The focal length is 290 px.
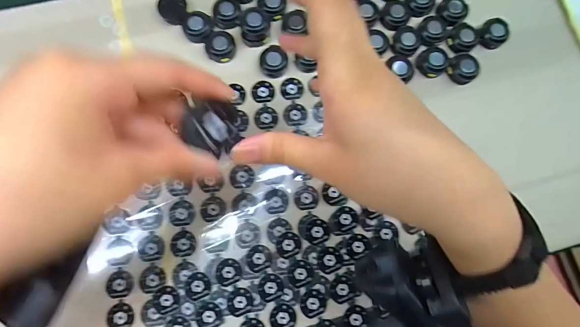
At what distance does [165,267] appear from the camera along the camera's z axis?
10.39 inches

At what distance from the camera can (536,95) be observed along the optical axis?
30.3cm

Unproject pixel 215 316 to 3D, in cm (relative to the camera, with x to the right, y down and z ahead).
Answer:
(-6.5, 13.4, 25.7)

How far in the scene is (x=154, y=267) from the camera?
26.5 cm

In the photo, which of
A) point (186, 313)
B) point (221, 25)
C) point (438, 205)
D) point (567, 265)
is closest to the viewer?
point (438, 205)

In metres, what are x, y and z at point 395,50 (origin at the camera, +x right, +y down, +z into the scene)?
(0.109, -0.116, 0.304)

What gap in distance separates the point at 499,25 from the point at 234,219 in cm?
33.6

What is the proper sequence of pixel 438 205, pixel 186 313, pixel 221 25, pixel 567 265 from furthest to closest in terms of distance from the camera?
pixel 567 265 > pixel 221 25 > pixel 186 313 > pixel 438 205

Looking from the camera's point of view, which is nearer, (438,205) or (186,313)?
(438,205)

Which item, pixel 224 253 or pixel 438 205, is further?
pixel 224 253

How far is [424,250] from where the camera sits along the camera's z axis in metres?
0.16

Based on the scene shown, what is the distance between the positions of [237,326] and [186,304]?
4.9 centimetres

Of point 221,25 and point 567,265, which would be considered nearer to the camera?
point 221,25

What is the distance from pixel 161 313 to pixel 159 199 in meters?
0.10

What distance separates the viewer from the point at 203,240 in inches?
10.56

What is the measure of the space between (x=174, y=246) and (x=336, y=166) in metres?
0.20

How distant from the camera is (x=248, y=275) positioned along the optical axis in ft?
0.86

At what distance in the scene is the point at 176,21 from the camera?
0.30 meters

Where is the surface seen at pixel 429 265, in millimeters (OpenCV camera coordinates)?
(75, 54, 157)

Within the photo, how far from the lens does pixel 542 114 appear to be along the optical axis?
29.5cm

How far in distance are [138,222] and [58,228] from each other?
0.17 metres

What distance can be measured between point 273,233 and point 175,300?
103 millimetres

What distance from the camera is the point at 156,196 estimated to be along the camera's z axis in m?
0.28
